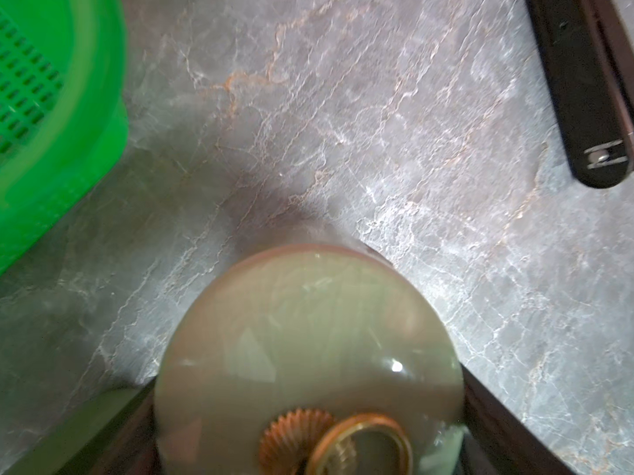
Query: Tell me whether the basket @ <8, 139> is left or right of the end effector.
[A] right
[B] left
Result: B
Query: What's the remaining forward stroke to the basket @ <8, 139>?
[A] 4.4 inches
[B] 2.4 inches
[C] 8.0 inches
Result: A
